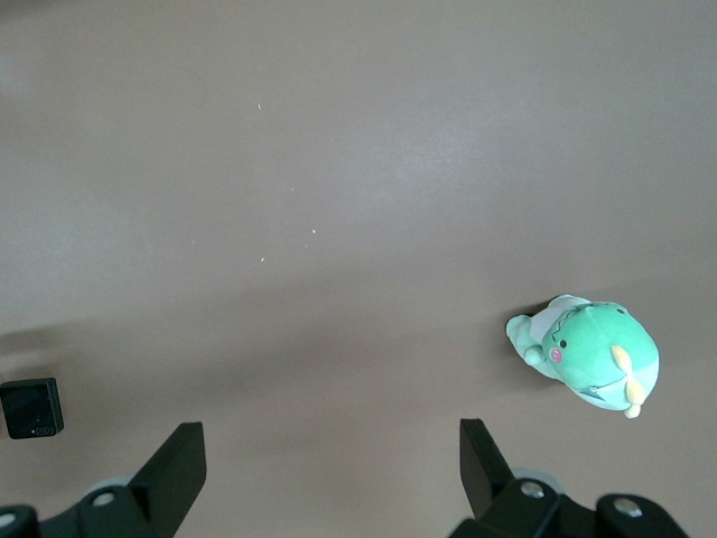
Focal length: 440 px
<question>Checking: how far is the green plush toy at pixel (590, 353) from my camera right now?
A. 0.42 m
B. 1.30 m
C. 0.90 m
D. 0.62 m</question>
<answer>A.</answer>
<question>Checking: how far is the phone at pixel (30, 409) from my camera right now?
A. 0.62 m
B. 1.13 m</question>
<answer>A.</answer>
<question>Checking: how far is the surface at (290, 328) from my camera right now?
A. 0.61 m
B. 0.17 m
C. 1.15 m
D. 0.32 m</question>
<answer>A.</answer>
